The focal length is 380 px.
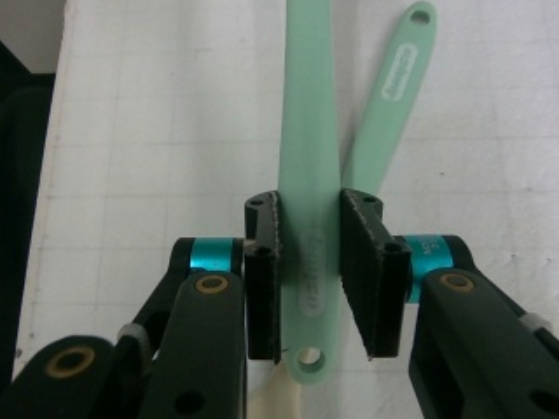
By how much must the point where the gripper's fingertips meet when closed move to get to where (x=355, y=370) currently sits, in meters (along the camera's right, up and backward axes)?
(0.018, -0.046, -0.009)

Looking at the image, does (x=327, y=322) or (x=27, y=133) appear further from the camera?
(x=27, y=133)

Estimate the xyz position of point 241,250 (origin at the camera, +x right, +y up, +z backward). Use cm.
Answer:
(-0.7, -0.8, -7.4)

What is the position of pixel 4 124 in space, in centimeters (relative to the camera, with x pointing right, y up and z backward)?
(-21.2, 6.5, -28.5)

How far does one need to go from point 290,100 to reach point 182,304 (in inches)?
2.43

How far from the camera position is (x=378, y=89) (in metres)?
0.138

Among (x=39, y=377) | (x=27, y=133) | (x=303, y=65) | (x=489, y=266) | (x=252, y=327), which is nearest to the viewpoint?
(x=39, y=377)

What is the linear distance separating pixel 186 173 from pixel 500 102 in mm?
118

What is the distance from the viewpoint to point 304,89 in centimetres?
9.9

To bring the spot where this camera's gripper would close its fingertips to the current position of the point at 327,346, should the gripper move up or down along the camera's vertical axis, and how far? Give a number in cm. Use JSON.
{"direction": "down", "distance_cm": 2.7}

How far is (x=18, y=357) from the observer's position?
0.424 ft

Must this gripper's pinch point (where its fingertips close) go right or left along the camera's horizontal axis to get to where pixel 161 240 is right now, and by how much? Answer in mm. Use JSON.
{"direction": "left", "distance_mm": 49}

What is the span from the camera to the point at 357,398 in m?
0.120

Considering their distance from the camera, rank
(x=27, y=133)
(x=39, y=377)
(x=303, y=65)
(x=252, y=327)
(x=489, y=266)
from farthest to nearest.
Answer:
(x=27, y=133) > (x=489, y=266) > (x=303, y=65) > (x=252, y=327) > (x=39, y=377)

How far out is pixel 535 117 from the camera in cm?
13.7

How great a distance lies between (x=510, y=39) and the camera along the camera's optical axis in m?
0.145

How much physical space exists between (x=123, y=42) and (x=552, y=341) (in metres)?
0.168

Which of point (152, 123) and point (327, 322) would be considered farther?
point (152, 123)

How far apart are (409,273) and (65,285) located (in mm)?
119

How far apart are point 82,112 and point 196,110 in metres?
0.046

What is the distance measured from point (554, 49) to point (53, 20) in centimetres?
110.7

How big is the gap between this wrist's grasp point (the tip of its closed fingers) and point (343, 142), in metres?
0.044

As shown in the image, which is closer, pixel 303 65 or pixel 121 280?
pixel 303 65

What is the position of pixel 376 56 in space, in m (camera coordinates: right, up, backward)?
(0.037, 0.059, -0.146)

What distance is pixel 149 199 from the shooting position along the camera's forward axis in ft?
0.454

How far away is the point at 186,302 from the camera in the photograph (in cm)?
6.1

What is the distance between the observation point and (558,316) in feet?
0.401
